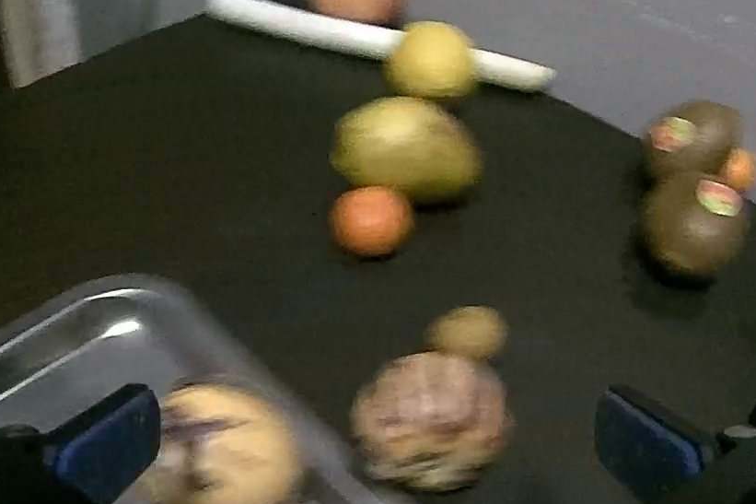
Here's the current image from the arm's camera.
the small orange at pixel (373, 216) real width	1.5in.
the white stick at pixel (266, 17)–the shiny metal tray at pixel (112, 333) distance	11.0in.
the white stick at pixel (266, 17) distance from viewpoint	18.5in.
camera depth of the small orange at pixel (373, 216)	12.2in.
